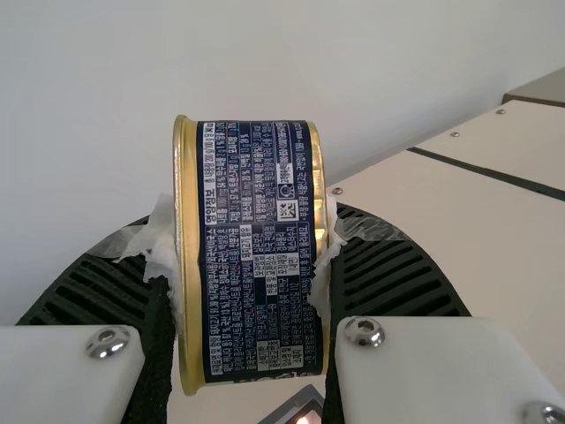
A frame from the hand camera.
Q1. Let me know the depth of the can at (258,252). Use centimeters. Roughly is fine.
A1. 10 cm

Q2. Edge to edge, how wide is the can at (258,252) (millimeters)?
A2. 42 mm

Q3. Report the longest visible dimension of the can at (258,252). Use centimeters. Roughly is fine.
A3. 8 cm

